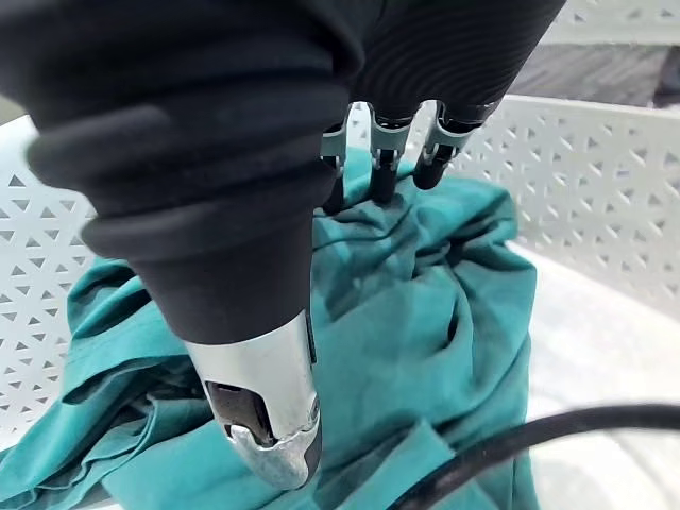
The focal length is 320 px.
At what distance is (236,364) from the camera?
6.7 centimetres

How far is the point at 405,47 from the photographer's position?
8.6 cm

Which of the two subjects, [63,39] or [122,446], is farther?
[122,446]

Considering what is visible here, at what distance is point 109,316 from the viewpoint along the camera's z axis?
0.589 ft

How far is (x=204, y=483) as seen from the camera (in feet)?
0.420

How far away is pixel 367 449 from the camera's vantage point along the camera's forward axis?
120 millimetres

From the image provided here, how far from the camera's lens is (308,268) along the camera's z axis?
2.76 inches

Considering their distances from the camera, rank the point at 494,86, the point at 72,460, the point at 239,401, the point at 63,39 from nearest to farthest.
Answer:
the point at 63,39 < the point at 239,401 < the point at 494,86 < the point at 72,460

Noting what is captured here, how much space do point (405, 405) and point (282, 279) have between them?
0.089 m

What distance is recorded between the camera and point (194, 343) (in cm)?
7.2

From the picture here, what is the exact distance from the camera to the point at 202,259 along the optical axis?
0.058 meters

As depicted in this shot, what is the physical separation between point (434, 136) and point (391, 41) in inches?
3.97

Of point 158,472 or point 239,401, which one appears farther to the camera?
point 158,472

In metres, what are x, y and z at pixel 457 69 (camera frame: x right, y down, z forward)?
(0.038, -0.061, 0.098)

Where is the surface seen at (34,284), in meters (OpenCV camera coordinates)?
(-0.165, 0.009, 0.175)

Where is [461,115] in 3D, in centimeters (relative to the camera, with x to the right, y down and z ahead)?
(5.4, -6.4, 13.3)

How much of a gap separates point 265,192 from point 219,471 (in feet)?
0.414

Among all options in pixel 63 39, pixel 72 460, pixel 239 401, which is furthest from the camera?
pixel 72 460

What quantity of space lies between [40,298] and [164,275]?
16.9 cm

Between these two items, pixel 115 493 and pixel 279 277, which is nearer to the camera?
pixel 279 277

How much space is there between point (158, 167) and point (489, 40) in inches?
3.69

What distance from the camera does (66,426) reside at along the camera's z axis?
150 mm

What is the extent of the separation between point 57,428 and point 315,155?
0.188 metres
